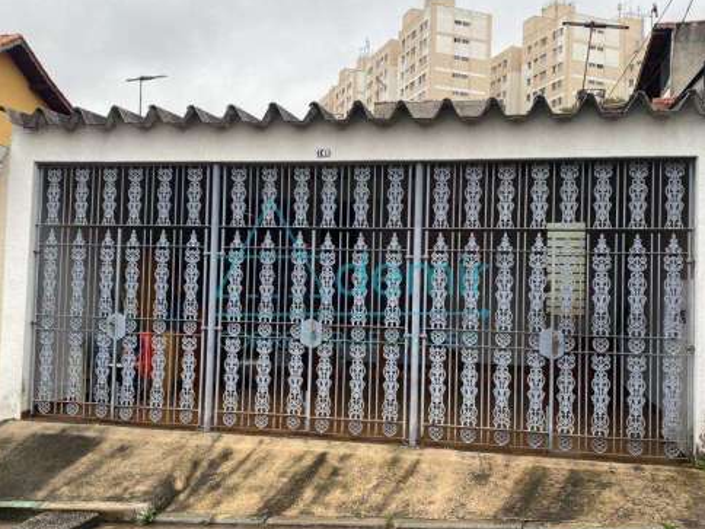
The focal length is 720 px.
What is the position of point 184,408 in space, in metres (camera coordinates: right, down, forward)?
(-1.58, 1.35, 6.73)

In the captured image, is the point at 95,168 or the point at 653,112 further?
the point at 95,168

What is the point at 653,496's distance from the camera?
17.2 ft

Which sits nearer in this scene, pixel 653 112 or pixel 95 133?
pixel 653 112

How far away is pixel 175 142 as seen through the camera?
22.4 feet

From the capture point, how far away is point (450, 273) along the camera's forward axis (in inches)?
252

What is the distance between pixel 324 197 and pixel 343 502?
2711 millimetres

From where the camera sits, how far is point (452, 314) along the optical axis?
6323 mm

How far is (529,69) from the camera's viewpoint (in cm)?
7170

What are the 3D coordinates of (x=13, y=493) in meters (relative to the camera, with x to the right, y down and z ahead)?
(-2.67, 1.81, 5.67)

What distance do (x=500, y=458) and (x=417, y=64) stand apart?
73381 millimetres

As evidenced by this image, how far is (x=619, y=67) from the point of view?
2390 inches

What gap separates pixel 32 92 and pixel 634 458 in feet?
35.0

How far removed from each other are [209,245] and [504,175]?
2.79m

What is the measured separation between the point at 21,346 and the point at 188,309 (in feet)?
5.55

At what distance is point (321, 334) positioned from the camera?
650 cm

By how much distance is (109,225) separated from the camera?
699 cm

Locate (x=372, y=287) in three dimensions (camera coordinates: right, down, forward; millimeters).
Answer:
(177, 210, 6448)

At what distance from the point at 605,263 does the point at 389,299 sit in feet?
6.14

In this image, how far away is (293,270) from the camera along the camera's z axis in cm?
664
